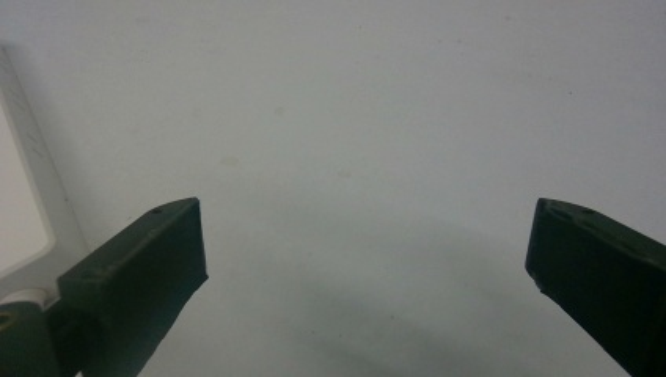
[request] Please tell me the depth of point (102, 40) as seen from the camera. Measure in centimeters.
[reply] 24.2
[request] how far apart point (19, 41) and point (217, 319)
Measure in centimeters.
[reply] 26.4
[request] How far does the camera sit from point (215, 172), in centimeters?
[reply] 17.0
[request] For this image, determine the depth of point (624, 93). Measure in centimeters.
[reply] 20.5
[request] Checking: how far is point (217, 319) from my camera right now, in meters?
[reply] 0.127
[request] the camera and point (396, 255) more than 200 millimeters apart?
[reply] no
